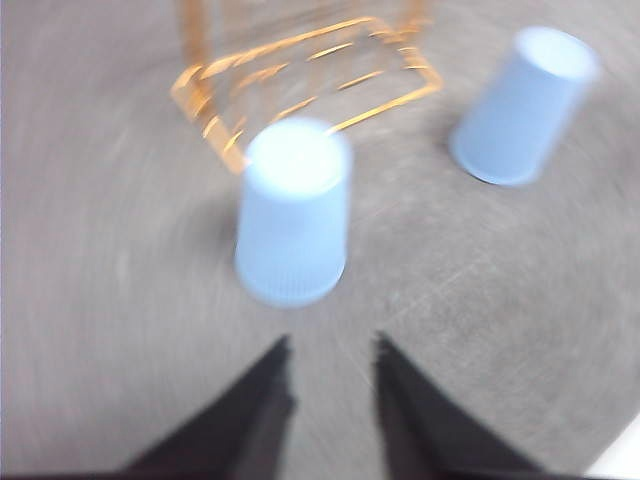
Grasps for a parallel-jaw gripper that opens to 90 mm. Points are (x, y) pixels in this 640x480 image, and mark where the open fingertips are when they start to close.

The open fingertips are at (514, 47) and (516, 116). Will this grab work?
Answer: Yes

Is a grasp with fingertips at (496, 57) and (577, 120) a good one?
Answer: Yes

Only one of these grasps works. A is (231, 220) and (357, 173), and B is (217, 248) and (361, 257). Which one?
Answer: A

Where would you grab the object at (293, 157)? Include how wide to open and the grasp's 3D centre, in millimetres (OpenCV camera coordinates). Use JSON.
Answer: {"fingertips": [[223, 198], [359, 204]], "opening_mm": 83, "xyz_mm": [-25, -23, 280]}

